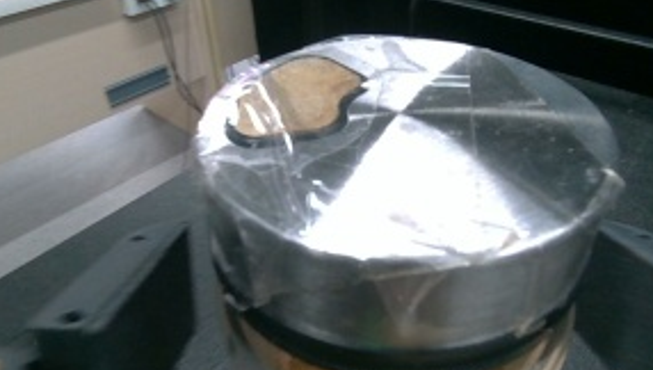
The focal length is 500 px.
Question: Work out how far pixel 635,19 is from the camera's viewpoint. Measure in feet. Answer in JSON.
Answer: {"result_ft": 3}

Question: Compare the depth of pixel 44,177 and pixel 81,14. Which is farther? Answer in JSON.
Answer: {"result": "pixel 44,177"}

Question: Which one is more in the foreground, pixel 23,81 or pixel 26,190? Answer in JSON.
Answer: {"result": "pixel 23,81"}

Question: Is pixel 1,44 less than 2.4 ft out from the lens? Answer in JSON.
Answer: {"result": false}

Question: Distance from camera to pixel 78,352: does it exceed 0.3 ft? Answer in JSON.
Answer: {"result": false}

